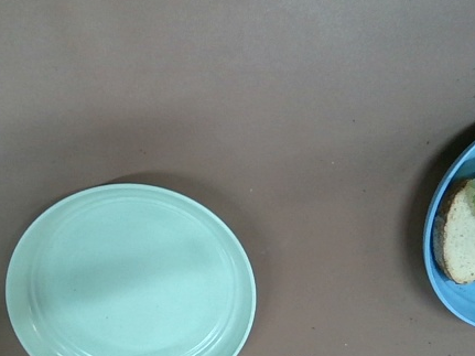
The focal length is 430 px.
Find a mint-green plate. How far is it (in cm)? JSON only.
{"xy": [132, 290], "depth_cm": 36.2}
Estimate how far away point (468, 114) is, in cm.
33.1
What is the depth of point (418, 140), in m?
0.336
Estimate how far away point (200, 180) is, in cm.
33.9
